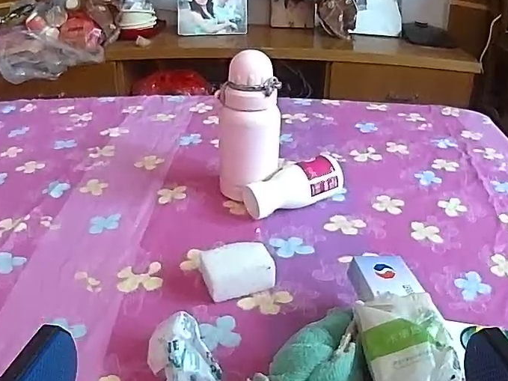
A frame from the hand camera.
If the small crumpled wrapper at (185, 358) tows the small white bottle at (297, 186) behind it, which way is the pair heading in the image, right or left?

Left.

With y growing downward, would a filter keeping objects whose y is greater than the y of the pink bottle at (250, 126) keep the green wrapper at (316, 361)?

Yes.

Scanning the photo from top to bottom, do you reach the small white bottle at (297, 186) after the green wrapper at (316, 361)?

No.

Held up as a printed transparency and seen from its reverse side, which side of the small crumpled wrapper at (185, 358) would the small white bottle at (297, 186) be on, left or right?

Left.

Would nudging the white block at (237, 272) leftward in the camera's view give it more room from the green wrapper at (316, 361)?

Yes.

